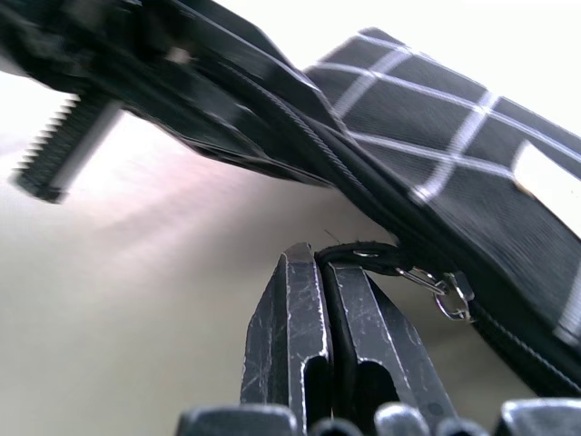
the zipper pull strap @ (x=367, y=253) distance from viewpoint: 0.090 m.
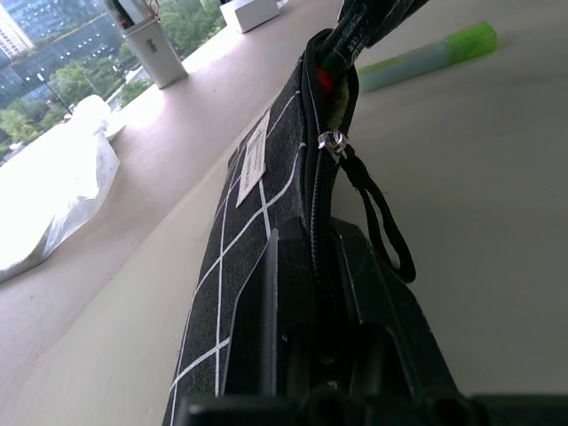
the spot at (x=192, y=90) distance from viewpoint: 0.529 m.
